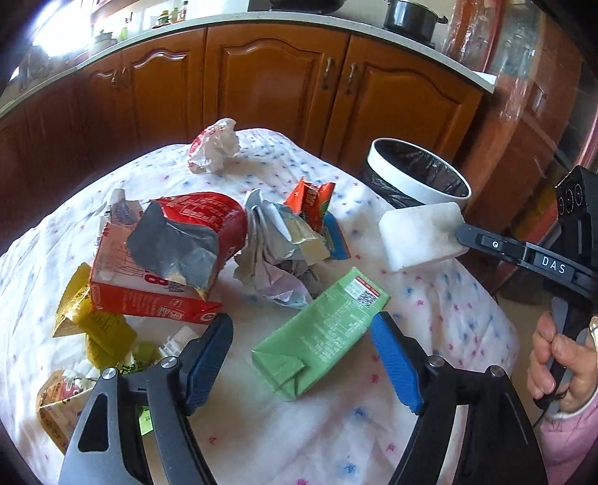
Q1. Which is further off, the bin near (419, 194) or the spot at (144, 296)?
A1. bin near (419, 194)

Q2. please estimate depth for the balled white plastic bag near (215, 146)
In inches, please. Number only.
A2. 9.5

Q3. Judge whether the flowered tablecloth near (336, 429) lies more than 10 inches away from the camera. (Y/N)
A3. N

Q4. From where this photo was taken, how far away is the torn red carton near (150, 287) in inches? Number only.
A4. 4.3

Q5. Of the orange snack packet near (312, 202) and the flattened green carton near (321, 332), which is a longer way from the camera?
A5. orange snack packet

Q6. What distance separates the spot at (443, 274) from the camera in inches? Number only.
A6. 8.7

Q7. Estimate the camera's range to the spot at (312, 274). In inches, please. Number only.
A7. 6.7

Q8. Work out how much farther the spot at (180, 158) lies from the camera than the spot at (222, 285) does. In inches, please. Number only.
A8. 4.5

